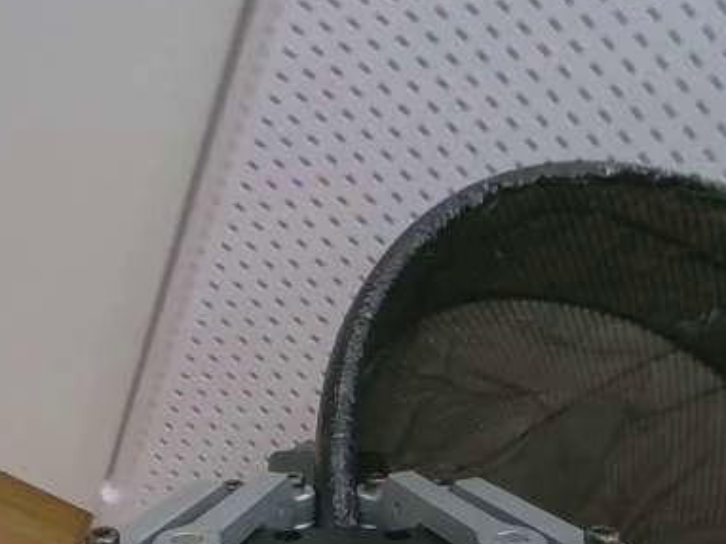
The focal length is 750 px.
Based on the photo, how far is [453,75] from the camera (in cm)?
56.7

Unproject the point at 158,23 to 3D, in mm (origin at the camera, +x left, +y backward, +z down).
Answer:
(171, -618, -208)

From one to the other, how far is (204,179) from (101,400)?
0.25 m

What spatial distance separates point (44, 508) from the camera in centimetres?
79.0

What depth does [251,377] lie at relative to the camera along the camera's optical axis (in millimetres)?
651

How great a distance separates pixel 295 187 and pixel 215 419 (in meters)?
0.23

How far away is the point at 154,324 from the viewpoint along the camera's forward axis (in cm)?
68.4

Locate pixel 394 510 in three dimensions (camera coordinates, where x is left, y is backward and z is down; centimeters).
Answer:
(-0.7, -16.4, 5.2)

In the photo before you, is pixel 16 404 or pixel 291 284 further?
pixel 16 404

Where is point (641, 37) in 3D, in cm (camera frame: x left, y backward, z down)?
(-19.1, -54.1, -16.2)

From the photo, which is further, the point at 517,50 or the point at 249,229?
the point at 249,229

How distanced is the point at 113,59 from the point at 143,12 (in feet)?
0.16

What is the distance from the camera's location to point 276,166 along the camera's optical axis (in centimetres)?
60.2

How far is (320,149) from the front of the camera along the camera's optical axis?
1.947 ft

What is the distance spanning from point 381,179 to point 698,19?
0.24 m

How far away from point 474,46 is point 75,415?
0.52 m

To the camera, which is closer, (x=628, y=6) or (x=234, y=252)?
(x=628, y=6)

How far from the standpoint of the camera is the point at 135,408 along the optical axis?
2.317 ft

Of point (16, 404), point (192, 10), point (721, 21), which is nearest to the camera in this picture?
point (721, 21)

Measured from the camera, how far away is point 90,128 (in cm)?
65.3

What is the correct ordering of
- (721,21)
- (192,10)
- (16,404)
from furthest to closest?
(16,404) → (192,10) → (721,21)

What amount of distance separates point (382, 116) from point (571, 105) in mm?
136

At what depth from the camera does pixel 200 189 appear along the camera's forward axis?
0.65 metres
